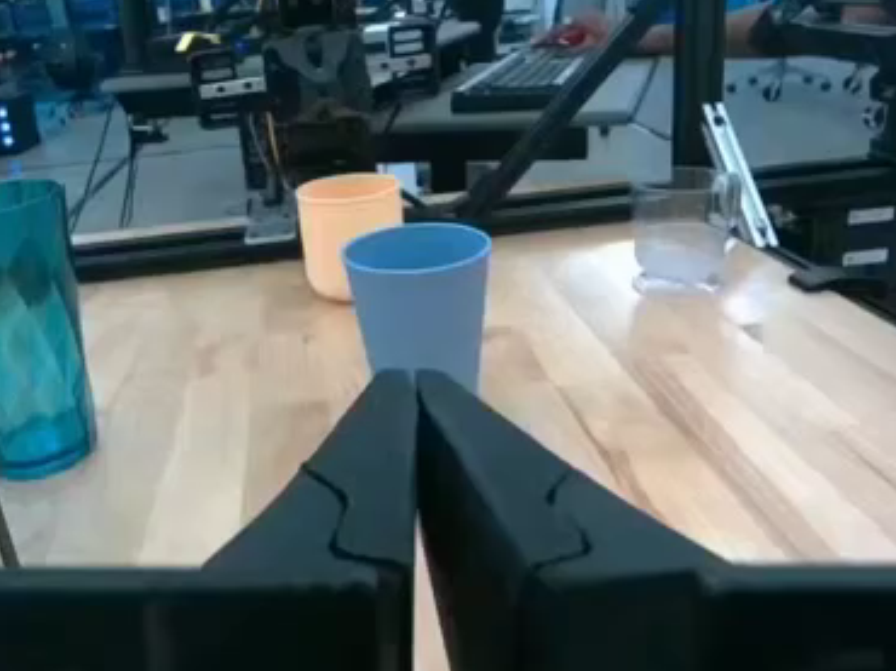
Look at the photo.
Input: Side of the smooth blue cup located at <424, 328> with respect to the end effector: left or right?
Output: right
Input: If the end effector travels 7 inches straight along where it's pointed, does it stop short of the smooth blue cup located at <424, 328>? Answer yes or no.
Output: yes
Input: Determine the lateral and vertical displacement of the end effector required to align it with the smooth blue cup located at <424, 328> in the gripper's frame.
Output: 1.3 inches right, 4.4 inches down
